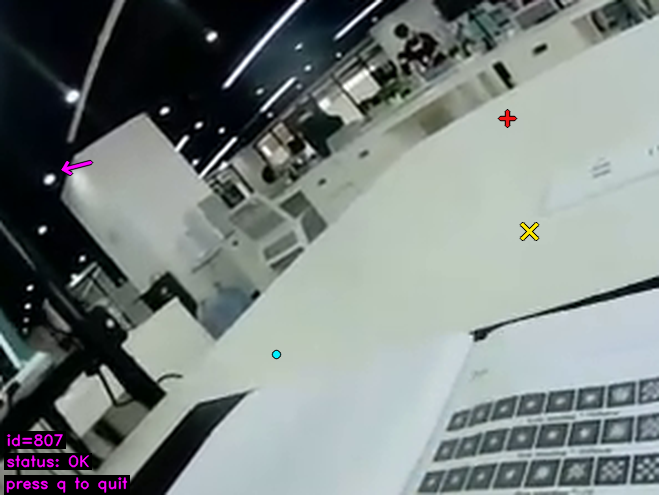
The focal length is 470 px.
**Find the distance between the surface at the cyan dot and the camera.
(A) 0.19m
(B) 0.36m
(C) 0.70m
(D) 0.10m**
(B)

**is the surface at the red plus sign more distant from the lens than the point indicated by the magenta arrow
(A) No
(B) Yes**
(A)

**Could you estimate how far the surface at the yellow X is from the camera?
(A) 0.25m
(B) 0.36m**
(A)

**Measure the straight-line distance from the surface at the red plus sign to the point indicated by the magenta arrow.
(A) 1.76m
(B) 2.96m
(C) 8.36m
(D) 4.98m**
(D)

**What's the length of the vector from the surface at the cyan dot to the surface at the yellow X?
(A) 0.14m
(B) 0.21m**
(B)

